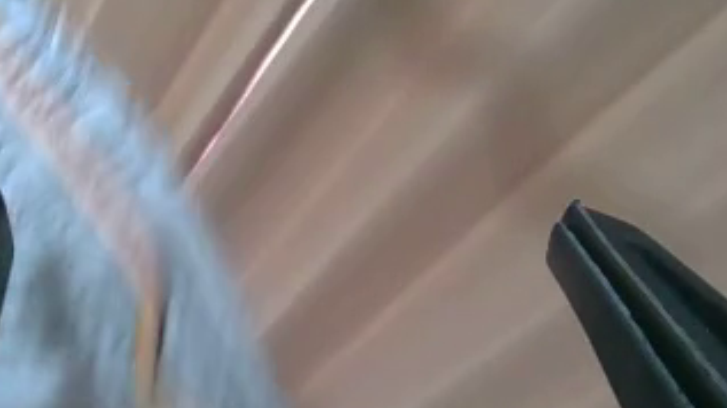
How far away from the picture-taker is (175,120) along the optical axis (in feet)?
2.717

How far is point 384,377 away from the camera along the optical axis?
82.2 centimetres

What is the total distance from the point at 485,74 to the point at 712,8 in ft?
0.555

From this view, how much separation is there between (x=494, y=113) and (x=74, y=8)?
48.8 cm

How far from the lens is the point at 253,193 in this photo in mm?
815

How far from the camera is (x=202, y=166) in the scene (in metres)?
0.842

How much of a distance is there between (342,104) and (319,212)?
121 mm

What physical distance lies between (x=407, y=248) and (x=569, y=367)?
0.188 m

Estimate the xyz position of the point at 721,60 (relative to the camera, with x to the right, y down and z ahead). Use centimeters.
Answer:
(25.9, -10.4, 60.8)

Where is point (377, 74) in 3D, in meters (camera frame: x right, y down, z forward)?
(0.010, -0.119, 0.712)

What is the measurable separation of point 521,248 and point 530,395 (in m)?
0.153

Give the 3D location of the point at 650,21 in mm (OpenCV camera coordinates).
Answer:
(212, -136, 616)

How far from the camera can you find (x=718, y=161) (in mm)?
628

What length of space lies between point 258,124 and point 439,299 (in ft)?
0.848

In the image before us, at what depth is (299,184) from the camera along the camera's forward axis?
78.8 centimetres

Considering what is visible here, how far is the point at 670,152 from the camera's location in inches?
25.23

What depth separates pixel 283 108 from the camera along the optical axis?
30.07 inches

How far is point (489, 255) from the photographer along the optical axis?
72.7 centimetres
